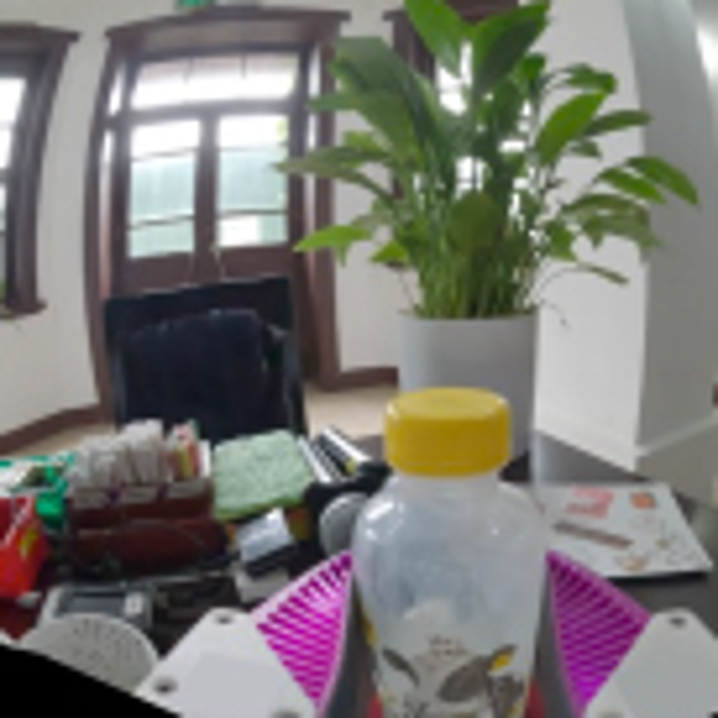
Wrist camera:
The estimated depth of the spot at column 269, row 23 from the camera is 2.713 m.
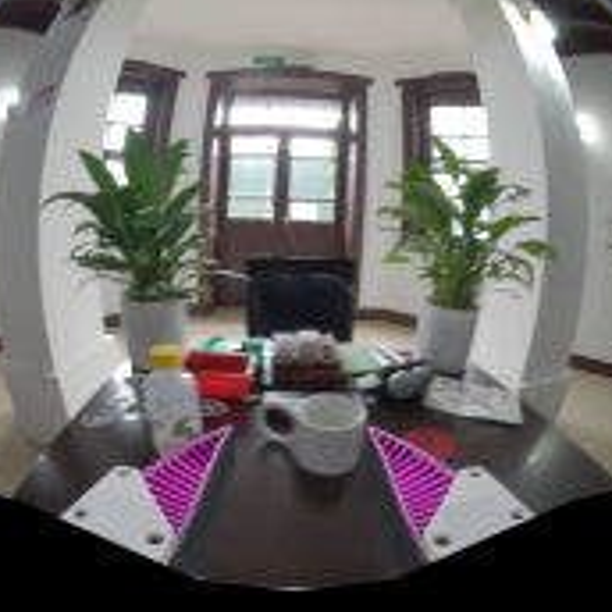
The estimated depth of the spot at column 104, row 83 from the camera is 0.990 m.
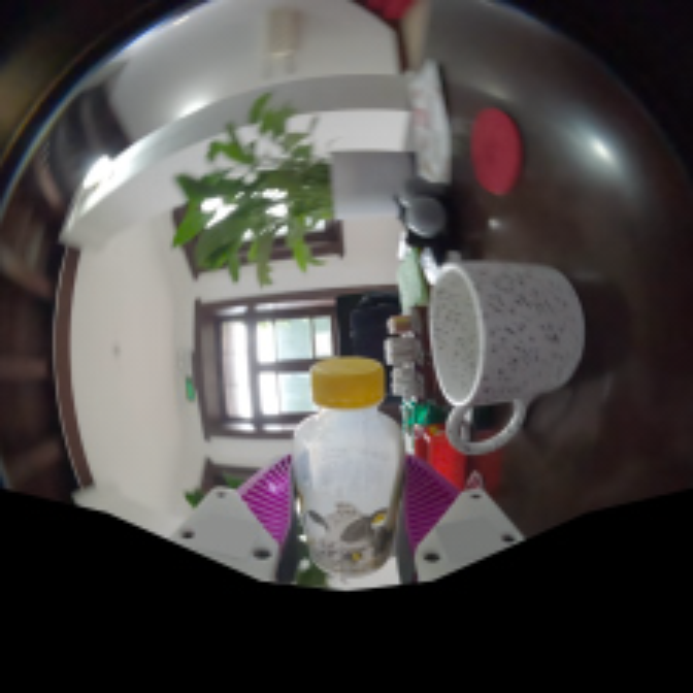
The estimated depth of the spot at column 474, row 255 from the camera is 0.271 m.
